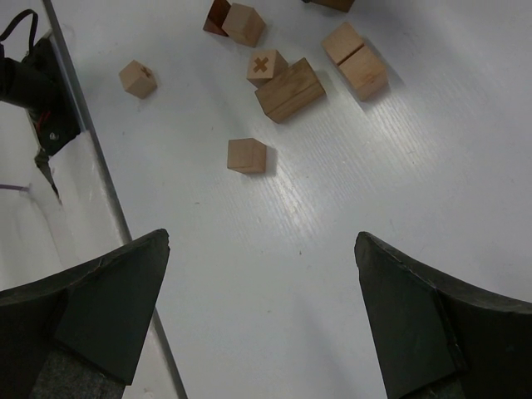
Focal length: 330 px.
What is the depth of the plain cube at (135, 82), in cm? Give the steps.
Physical size ≈ 4.1 cm
Edge pixels: (127, 91), (149, 69)
Size in pixels = √((149 - 127)² + (91 - 69)²) = 31 px
Depth = focal length × physical size / size in pixels = 330 × 4.1 / 31 = 43.6 cm
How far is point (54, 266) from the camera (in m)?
0.49
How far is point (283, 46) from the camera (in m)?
0.35
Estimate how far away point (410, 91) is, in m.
0.29
